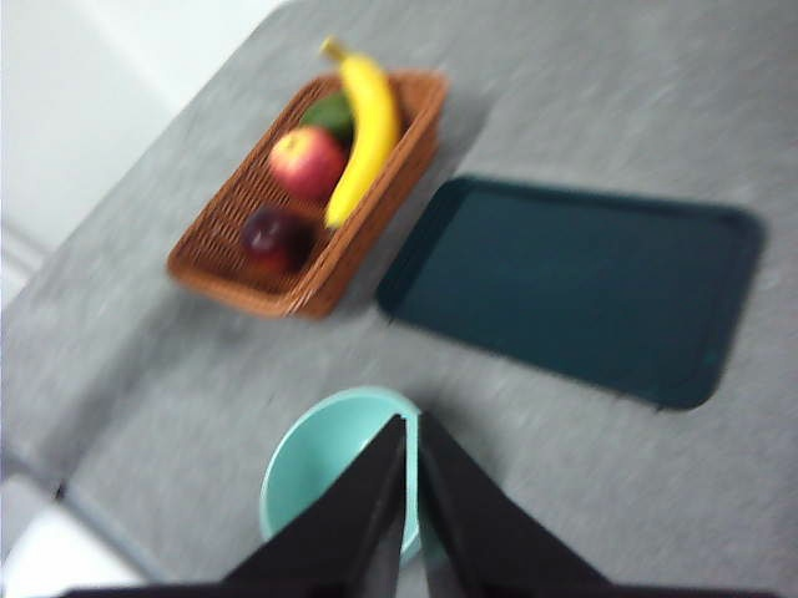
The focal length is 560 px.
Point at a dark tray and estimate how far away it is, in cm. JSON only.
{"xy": [581, 285], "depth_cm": 42.0}
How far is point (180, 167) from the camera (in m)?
0.774
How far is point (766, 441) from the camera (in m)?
0.320
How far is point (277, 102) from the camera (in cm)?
77.0
